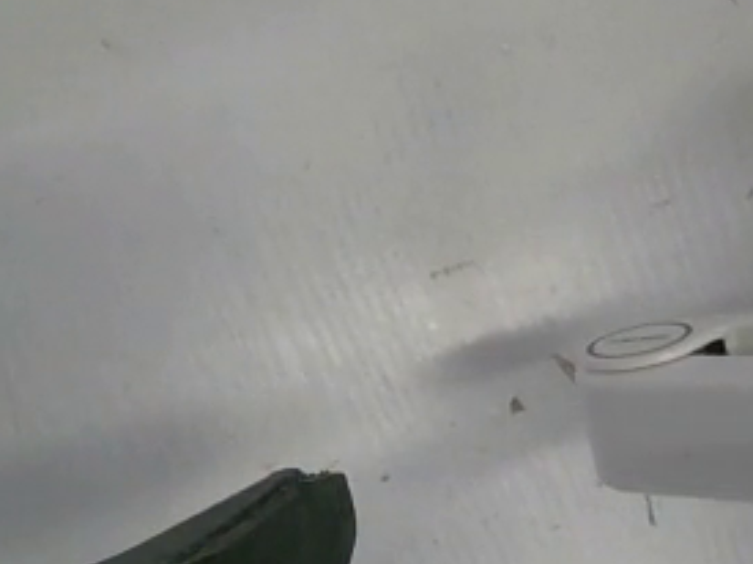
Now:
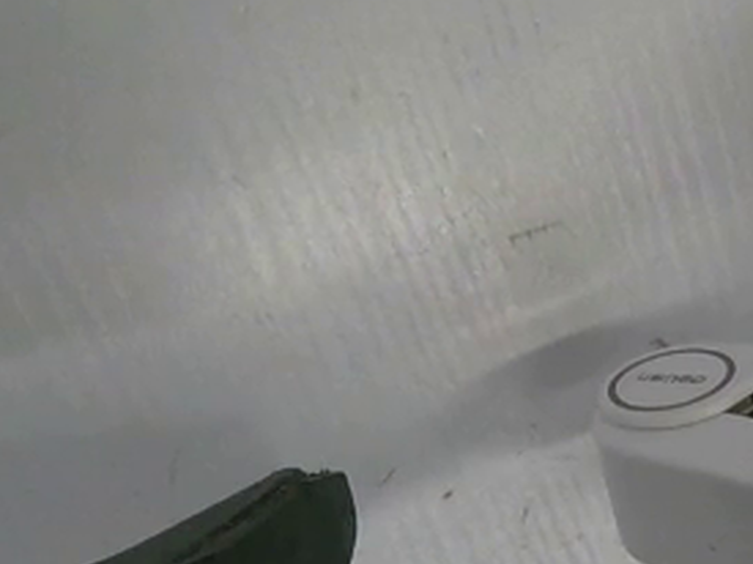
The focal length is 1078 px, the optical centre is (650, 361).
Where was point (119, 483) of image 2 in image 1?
[123, 462]
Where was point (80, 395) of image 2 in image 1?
[95, 393]
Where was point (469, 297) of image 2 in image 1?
[399, 319]
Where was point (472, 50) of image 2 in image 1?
[397, 130]
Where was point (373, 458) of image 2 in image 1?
[324, 447]
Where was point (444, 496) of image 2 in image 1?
[382, 479]
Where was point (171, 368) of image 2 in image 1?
[164, 373]
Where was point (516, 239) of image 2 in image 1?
[436, 274]
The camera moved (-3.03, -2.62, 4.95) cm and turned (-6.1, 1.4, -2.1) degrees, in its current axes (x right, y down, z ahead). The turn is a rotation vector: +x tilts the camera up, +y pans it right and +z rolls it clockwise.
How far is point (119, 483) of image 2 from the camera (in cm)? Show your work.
In image 1: (123, 462)
Lens distortion: small
Corrected for the turn = (123, 462) rotated by (6.1, -1.4, 2.1) degrees = (91, 327)
Shift in y = 327 - 483 = -156 px
Pixels from centre = 327 - 361 = -34 px
Depth = (focal length * move down - pixels from centre * move ahead) / shift = (1078 * (-2.62) - (-34) * 4.95) / (-156) = (-2824.36 - (-168.3)) / (-156) = -2656.06 / (-156) = 17.0 cm
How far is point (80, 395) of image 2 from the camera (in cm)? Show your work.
In image 1: (95, 393)
Lens distortion: small
Corrected for the turn = (95, 393) rotated by (6.1, -1.4, 2.1) degrees = (60, 257)
Shift in y = 257 - 395 = -138 px
Pixels from centre = 257 - 361 = -104 px
Depth = (focal length * move down - pixels from centre * move ahead) / shift = (1078 * (-2.62) - (-104) * 4.95) / (-138) = (-2824.36 - (-514.8)) / (-138) = -2309.56 / (-138) = 16.7 cm
